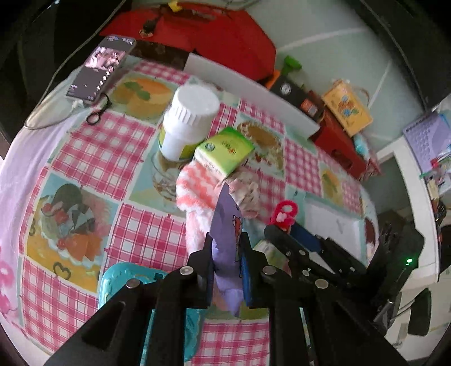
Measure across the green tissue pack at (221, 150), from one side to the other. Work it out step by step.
True size ≈ 4.8 cm
Edge pixels: (208, 138), (238, 166)
Apparent size = √((238 − 208)² + (166 − 138)²) = 41 px
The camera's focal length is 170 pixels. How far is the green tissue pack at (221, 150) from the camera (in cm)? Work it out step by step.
Distance from the camera = focal length × true size / apparent size = 170 × 4.8 / 41 = 19.9 cm
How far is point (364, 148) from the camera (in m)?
0.52
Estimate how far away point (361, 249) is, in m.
0.35
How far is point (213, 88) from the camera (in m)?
0.32
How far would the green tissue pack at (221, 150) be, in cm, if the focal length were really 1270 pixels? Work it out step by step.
Distance from the camera = focal length × true size / apparent size = 1270 × 4.8 / 41 = 148.7 cm
